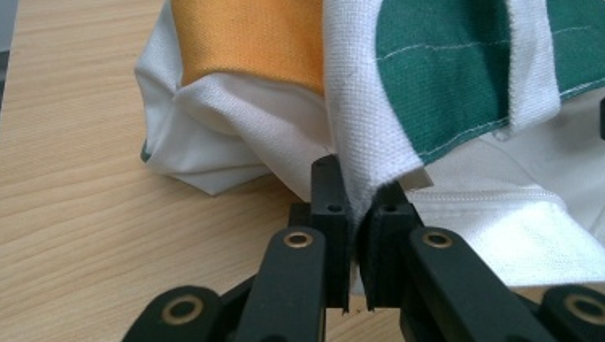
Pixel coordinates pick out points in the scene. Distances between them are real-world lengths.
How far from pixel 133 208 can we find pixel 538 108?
7.80 inches

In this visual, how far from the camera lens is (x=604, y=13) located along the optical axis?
14.1cm

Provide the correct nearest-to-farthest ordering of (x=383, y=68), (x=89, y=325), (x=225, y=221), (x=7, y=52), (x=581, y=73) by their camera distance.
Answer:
(x=383, y=68) → (x=581, y=73) → (x=89, y=325) → (x=225, y=221) → (x=7, y=52)

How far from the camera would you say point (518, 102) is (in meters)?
0.084

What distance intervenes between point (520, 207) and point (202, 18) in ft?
0.409

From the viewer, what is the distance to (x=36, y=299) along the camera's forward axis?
0.168 meters

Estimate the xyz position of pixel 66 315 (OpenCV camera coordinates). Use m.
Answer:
(-0.108, 0.066, 0.163)

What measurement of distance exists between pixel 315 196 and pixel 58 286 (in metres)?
0.158

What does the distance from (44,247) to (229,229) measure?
9.6cm

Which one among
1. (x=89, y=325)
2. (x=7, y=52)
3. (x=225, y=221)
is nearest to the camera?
(x=89, y=325)

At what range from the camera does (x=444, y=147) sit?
0.264 ft

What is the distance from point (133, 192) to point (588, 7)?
9.35 inches

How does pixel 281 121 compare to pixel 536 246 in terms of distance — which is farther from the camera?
pixel 281 121

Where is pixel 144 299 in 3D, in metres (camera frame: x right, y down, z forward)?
(-0.075, 0.061, 0.169)

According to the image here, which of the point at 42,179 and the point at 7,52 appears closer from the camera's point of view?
the point at 42,179

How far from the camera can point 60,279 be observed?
17.4cm

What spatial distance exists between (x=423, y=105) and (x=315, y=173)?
33mm

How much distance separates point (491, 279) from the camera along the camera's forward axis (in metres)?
0.057

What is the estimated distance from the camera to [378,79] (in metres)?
0.076

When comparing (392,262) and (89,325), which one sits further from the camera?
(89,325)

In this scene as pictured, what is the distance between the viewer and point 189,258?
0.599 feet

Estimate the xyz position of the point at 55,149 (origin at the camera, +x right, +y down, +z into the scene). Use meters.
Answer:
(-0.161, -0.014, 0.230)

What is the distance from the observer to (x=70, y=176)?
21.5cm
